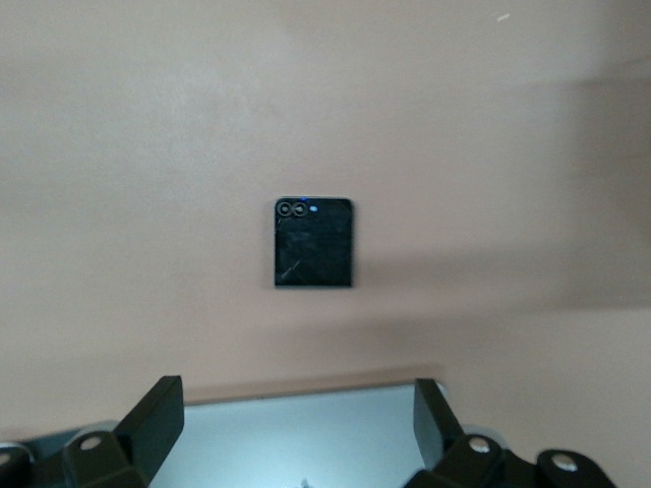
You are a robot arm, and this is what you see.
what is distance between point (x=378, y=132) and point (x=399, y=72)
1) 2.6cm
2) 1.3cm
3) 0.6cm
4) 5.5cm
4)

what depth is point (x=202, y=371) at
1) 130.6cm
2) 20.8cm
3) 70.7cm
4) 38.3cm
4)

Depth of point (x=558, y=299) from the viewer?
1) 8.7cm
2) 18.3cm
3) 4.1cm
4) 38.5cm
4)

